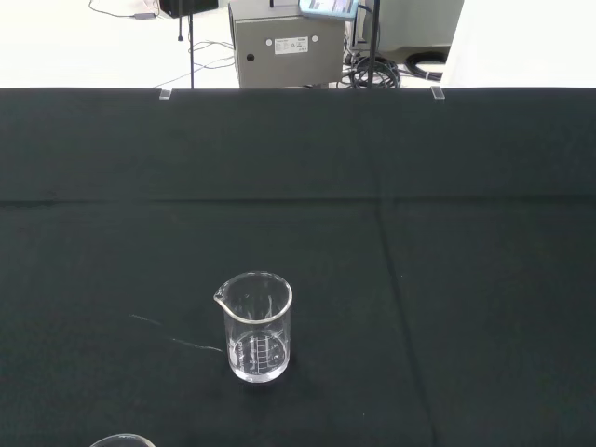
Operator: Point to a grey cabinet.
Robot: (290, 42)
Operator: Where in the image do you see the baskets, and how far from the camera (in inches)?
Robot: I don't see any baskets in this image.
